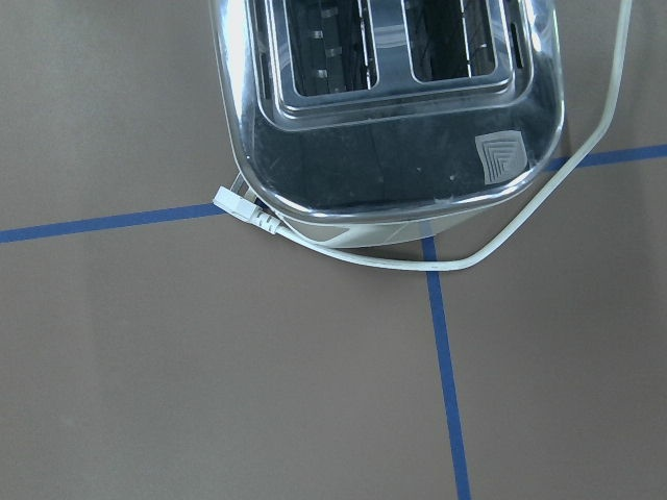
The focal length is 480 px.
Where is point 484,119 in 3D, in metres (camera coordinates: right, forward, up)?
(0.067, 0.214, 0.059)

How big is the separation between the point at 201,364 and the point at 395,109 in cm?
27.4

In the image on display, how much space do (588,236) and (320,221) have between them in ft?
0.905

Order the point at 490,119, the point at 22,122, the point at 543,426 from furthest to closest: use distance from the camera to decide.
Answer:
the point at 22,122, the point at 543,426, the point at 490,119

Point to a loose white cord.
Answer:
(392, 263)

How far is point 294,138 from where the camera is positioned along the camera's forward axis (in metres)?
0.216

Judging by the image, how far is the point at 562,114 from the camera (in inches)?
8.48

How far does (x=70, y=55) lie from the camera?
41.5 centimetres

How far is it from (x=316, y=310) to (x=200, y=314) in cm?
9.5

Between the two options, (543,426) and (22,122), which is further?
(22,122)

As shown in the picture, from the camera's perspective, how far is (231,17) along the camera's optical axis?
0.224 meters

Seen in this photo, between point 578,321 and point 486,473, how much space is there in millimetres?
143

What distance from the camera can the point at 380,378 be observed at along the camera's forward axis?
0.391 m

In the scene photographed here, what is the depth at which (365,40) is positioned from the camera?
0.223m

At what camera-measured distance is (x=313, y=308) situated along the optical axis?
396 mm

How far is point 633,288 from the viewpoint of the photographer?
39.1 cm

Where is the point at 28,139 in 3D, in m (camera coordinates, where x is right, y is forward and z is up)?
(-0.260, 0.411, 0.097)

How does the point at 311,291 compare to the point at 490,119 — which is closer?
the point at 490,119
